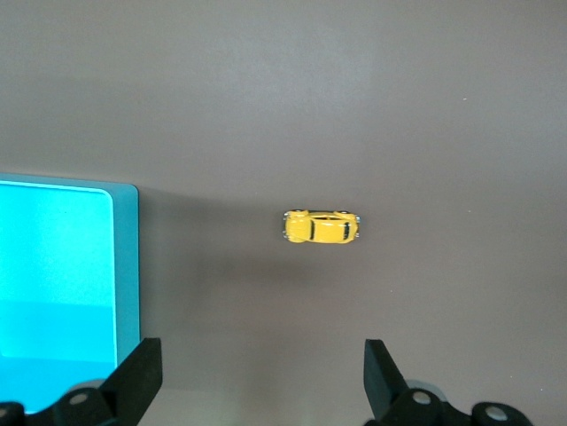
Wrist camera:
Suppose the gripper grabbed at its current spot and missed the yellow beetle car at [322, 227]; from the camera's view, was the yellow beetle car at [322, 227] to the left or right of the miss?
Right.
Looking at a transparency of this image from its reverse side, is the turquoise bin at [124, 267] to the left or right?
Right.
